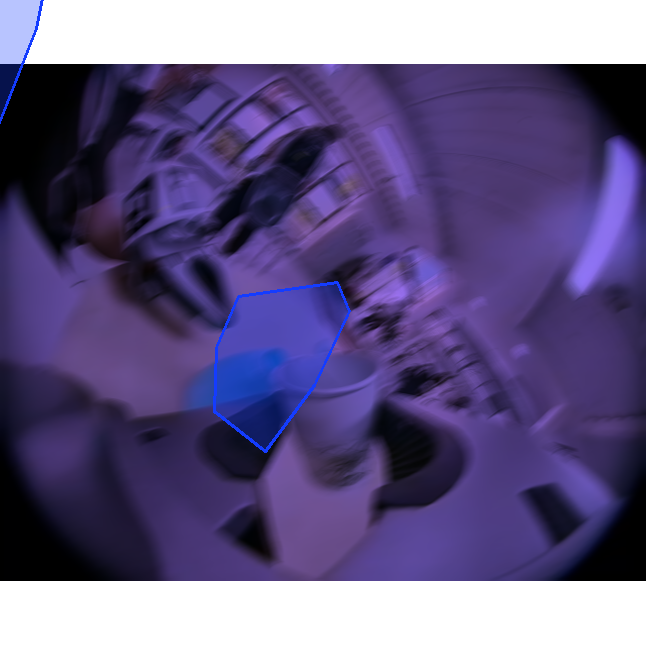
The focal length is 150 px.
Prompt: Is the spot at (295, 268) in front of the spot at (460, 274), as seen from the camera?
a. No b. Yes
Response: a

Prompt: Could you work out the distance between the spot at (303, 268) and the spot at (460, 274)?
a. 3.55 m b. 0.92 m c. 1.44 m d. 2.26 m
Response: a

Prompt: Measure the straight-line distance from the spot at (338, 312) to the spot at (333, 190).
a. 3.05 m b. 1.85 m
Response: a

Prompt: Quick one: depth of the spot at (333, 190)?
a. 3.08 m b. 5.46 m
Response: a

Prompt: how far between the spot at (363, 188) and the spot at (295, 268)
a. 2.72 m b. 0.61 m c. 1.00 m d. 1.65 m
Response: a

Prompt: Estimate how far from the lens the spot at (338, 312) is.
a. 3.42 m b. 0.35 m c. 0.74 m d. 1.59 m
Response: a

